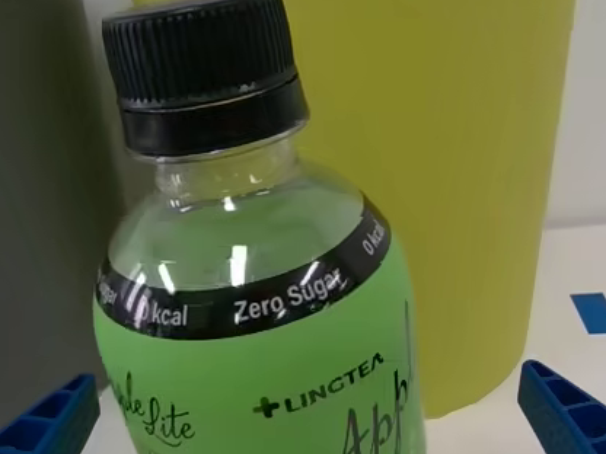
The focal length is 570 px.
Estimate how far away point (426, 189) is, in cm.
21.5
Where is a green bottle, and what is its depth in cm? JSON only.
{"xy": [260, 344], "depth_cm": 8.5}
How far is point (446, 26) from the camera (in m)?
0.185
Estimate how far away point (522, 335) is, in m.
0.296
